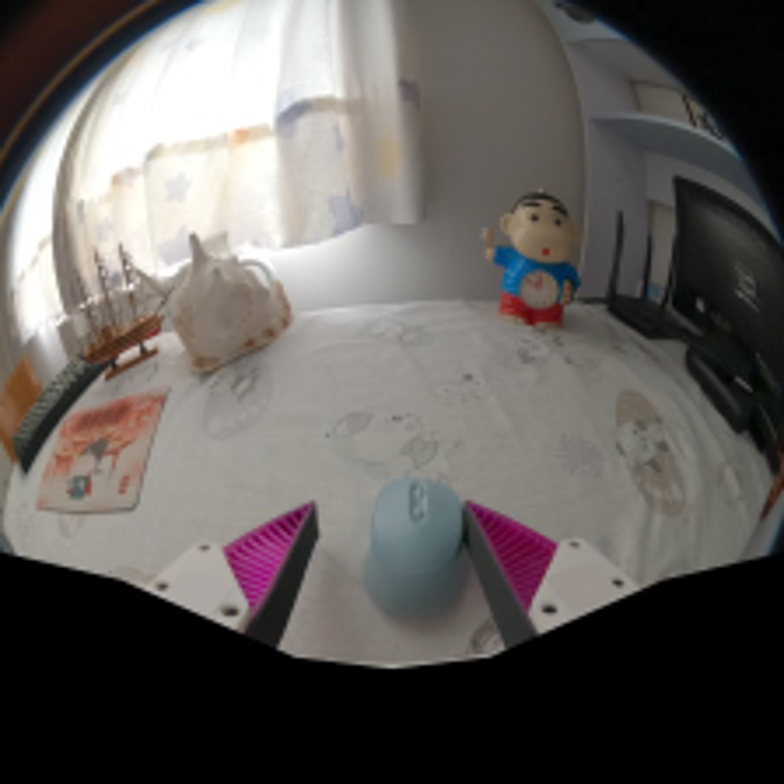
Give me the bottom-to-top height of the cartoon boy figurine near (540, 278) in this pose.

19.9 centimeters

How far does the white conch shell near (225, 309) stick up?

13.5 centimeters

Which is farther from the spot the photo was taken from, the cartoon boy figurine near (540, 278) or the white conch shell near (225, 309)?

the cartoon boy figurine

